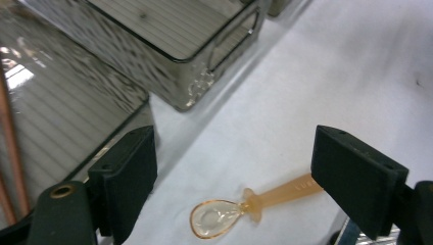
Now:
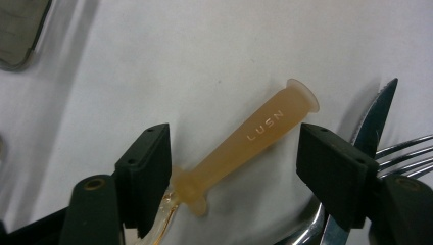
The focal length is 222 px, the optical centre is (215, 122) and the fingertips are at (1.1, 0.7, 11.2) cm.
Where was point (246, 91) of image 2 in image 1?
[295, 165]
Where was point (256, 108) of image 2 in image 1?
[300, 175]
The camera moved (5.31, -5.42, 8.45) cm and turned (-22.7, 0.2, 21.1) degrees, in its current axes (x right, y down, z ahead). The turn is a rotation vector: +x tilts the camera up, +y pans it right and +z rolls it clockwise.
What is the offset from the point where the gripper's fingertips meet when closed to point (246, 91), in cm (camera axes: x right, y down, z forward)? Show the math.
Same point in image 1: (295, 165)
Lens distortion: small
Corrected for the turn = (295, 165) rotated by (22.7, -0.2, -21.1) degrees = (290, 45)
Shift in y = 45 - 91 = -46 px
Pixels from centre = 45 - 122 = -77 px
Depth = (focal length * move down - pixels from centre * move ahead) / shift = (222 * (-5.42) - (-77) * 8.45) / (-46) = (-1203.24 - (-650.65)) / (-46) = -552.59 / (-46) = 12.0 cm
Right of the camera = (x - centre x) * depth / focal length = (246 - 215) * 12.0 / 222 = 1.7 cm
Down from the camera = (y - centre y) * depth / focal length = (91 - 122) * 12.0 / 222 = -1.7 cm
From the fingertips = (right, down, depth) - fingertips = (1.7, -1.7, 12.0) - (1.1, 0.7, 11.2) = (0.6, -2.4, 0.8) cm
Would closing now pinch that exact spot? no
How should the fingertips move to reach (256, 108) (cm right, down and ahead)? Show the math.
Same point in image 1: (300, 175)
Lens distortion: small
Corrected for the turn = (300, 175) rotated by (22.7, -0.2, -21.1) degrees = (297, 53)
Shift in y = 53 - 108 = -55 px
Pixels from centre = 53 - 122 = -69 px
Depth = (focal length * move down - pixels from centre * move ahead) / shift = (222 * (-5.42) - (-69) * 8.45) / (-55) = (-1203.24 - (-583.05)) / (-55) = -620.19 / (-55) = 11.3 cm
Right of the camera = (x - centre x) * depth / focal length = (256 - 215) * 11.3 / 222 = 2.1 cm
Down from the camera = (y - centre y) * depth / focal length = (108 - 122) * 11.3 / 222 = -0.7 cm
From the fingertips = (right, down, depth) - fingertips = (2.1, -0.7, 11.3) - (1.1, 0.7, 11.2) = (1.0, -1.4, 0.1) cm
Would closing now pinch that exact spot? maybe
